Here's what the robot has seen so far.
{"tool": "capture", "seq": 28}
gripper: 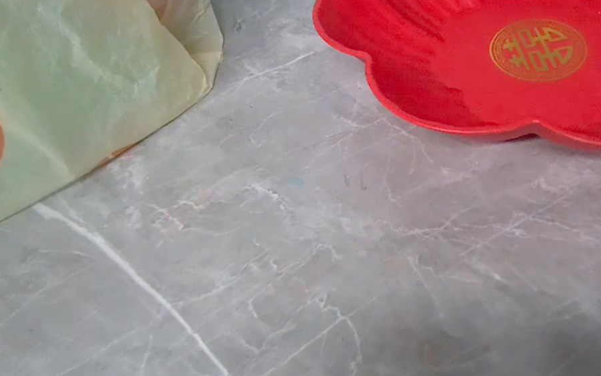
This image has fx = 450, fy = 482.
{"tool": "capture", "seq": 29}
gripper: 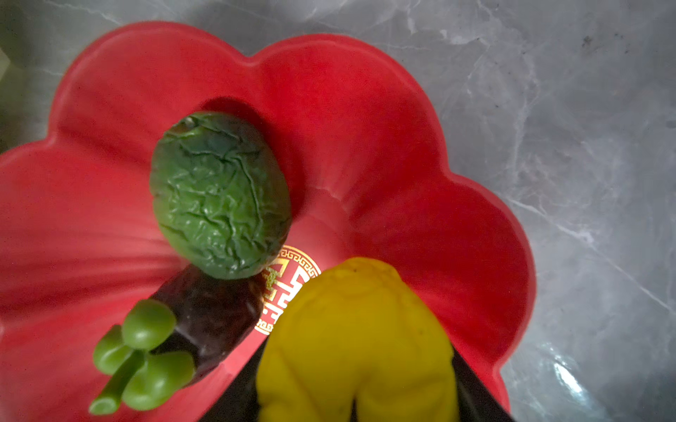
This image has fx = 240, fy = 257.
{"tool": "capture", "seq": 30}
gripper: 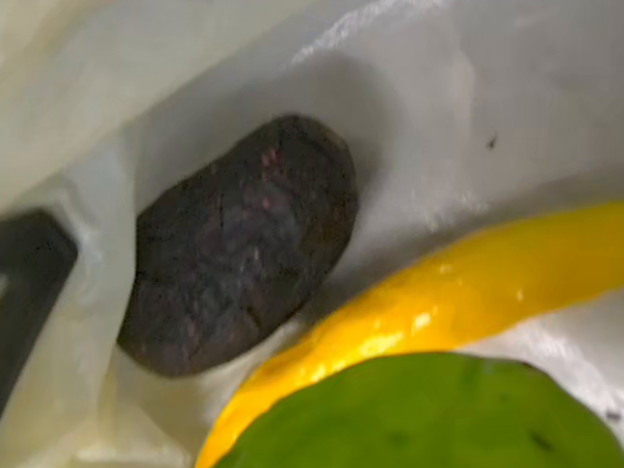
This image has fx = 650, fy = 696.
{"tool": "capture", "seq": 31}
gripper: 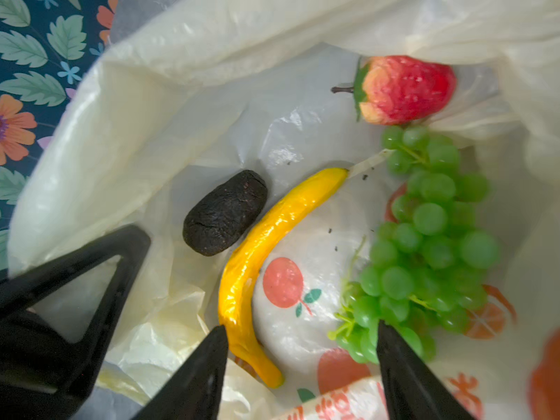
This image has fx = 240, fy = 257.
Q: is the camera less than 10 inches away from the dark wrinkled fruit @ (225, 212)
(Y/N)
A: Y.
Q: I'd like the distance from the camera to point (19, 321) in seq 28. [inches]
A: Approximately 9.8 inches.
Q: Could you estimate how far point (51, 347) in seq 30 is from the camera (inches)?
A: Approximately 7.3 inches.
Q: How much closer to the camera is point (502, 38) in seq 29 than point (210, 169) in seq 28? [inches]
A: 5.7 inches.
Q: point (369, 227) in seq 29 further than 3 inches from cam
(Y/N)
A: Y.
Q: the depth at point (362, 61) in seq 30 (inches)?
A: Approximately 8.5 inches.
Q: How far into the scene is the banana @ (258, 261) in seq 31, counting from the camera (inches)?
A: Approximately 8.9 inches.
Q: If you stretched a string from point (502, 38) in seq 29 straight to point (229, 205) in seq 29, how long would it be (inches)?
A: Approximately 6.4 inches.
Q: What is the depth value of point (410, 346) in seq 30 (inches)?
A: Approximately 7.0 inches.
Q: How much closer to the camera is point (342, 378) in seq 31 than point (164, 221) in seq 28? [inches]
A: 2.7 inches.
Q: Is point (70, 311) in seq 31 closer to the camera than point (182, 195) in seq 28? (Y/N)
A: Y.
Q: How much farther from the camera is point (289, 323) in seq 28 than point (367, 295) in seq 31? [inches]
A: 1.6 inches.
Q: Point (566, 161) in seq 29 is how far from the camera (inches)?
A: Approximately 5.5 inches.
